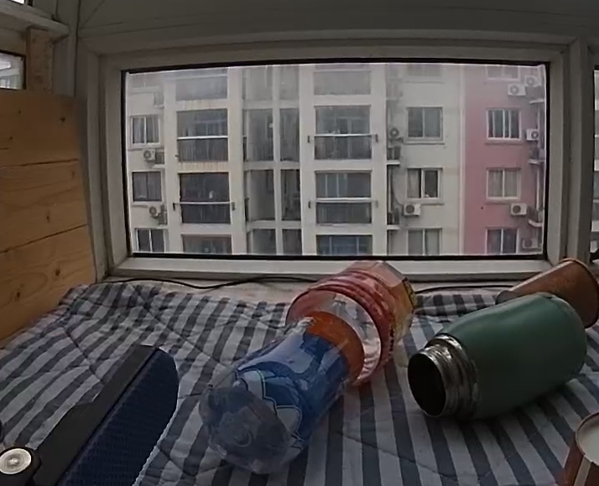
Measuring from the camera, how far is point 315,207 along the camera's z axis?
746mm

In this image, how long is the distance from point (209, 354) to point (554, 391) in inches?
11.44

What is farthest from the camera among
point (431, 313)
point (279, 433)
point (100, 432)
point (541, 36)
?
point (541, 36)

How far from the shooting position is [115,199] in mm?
750

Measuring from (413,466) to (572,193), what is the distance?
0.504m

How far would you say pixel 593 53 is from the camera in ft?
1.927

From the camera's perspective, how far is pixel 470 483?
0.255 meters

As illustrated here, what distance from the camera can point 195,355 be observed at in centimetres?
45.0

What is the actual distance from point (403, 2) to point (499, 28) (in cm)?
13.1

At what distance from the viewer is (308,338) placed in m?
0.338

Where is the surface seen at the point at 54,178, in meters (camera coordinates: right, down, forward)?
(-0.326, -0.076, 0.622)

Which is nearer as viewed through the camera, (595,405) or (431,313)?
(595,405)

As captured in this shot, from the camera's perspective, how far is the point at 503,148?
2.247 feet

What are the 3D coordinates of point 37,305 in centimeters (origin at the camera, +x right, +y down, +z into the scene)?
(-32.1, 8.0, 56.8)

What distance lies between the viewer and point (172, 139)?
0.752 meters

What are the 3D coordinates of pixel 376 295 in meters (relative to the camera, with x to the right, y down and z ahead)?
(0.057, 0.040, 0.387)

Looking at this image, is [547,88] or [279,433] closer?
[279,433]

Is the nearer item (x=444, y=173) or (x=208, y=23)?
(x=208, y=23)

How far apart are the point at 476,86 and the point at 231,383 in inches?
22.35

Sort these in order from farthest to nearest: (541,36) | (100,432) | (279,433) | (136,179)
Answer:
(136,179) → (541,36) → (279,433) → (100,432)

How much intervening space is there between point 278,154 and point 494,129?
0.311 metres

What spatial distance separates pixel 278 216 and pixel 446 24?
359 mm

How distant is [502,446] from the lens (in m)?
0.288
